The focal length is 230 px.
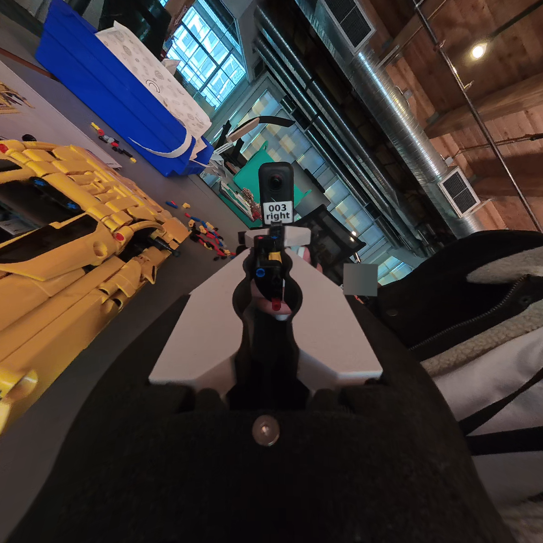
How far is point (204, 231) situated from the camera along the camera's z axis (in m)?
0.42

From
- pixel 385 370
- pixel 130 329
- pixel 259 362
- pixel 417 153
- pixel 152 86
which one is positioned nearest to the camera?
pixel 385 370

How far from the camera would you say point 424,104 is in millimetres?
3483

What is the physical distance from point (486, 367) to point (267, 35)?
255.82 inches

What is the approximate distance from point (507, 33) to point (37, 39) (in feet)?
12.27

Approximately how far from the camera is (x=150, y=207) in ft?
0.58

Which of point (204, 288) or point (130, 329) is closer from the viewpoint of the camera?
point (204, 288)

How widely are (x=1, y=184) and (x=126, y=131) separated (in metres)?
0.44

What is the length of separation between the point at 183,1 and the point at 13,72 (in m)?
4.43

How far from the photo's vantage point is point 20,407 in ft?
0.26

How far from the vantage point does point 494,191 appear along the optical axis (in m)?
3.33

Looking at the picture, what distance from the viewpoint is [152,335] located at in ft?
0.25

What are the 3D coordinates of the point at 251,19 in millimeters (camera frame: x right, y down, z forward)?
(-392, -4953, 4481)

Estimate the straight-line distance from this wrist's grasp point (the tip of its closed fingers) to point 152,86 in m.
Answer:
0.58

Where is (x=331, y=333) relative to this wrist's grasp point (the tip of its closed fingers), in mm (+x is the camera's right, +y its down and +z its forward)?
(20, 35, -75)

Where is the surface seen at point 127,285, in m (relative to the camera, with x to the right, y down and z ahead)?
(-0.086, 0.008, 0.136)

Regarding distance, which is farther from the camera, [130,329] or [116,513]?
[130,329]

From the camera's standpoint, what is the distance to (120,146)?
0.41m

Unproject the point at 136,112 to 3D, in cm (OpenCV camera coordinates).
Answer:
(-25.1, -29.5, 42.3)

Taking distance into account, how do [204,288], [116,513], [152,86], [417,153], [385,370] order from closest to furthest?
[116,513] < [385,370] < [204,288] < [152,86] < [417,153]

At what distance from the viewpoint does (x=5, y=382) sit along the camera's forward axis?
0.07 m

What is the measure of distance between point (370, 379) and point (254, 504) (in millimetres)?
41

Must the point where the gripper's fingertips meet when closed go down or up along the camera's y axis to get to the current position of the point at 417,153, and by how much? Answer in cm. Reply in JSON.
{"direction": "up", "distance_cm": 166.4}

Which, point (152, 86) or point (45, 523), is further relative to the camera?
point (152, 86)

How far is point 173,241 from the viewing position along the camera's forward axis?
220 millimetres

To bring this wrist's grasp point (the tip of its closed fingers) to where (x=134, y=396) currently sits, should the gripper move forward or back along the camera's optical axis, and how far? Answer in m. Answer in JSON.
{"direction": "back", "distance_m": 0.093}

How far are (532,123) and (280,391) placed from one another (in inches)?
164.99
